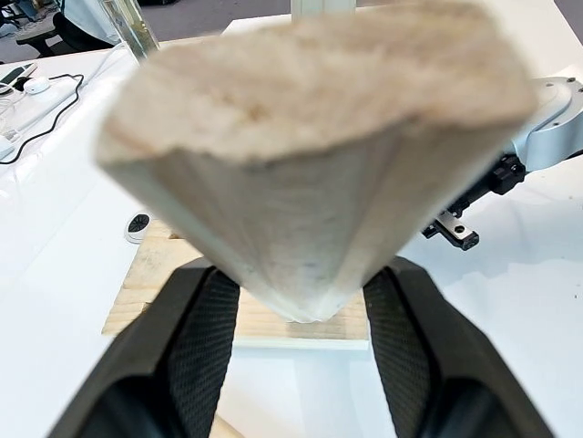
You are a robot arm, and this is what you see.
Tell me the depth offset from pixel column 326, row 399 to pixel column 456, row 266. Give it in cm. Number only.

4

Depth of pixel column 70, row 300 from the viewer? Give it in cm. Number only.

29

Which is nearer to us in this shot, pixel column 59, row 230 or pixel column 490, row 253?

pixel column 490, row 253

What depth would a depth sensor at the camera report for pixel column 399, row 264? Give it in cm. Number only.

7

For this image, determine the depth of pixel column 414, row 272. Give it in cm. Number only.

7

